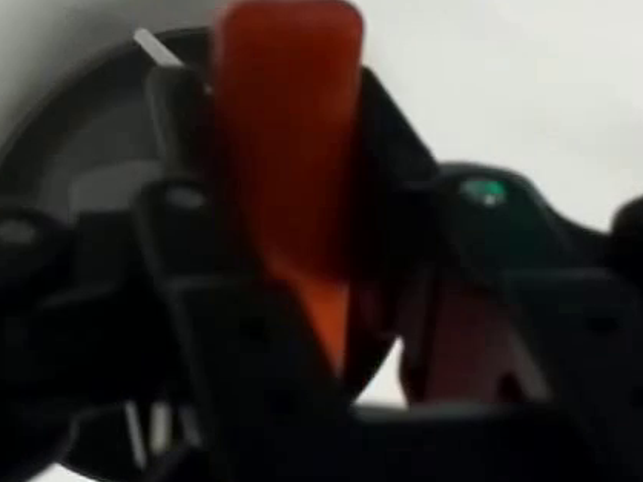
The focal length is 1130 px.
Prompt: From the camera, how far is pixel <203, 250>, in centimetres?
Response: 11.9 centimetres

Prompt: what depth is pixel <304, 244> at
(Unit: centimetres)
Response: 15.1 centimetres

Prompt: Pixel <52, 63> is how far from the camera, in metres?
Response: 0.354 metres

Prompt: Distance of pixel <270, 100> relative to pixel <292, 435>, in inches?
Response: 2.7 inches

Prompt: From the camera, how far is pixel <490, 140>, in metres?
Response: 0.430 metres

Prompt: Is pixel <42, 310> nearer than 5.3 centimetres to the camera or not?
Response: no

